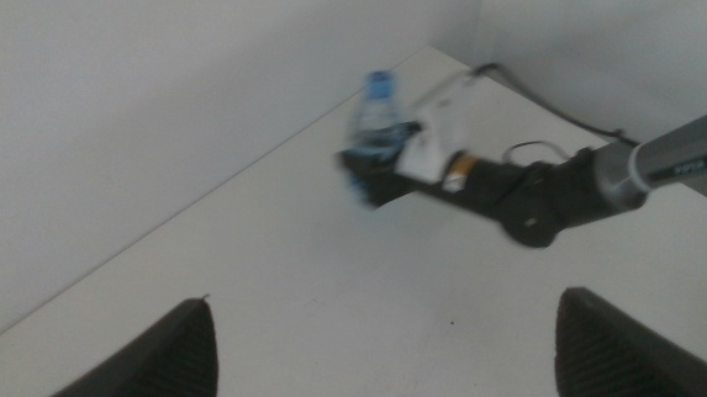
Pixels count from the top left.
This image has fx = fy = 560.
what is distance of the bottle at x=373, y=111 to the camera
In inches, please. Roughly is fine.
21
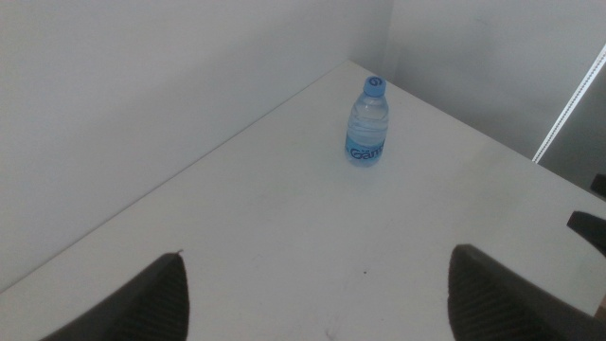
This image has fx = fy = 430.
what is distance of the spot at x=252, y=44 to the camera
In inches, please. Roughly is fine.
27
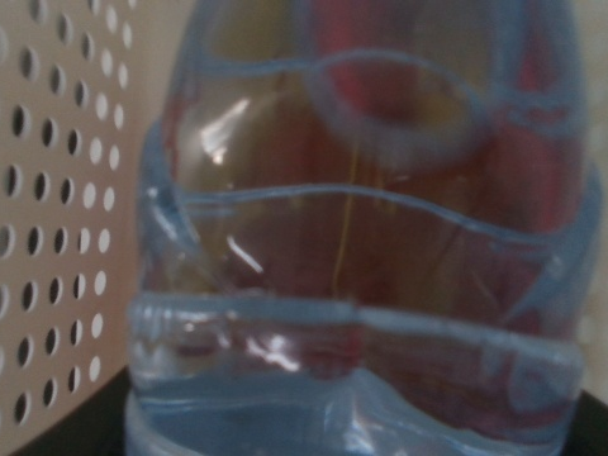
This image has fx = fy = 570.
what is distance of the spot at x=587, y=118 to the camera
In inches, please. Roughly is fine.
10
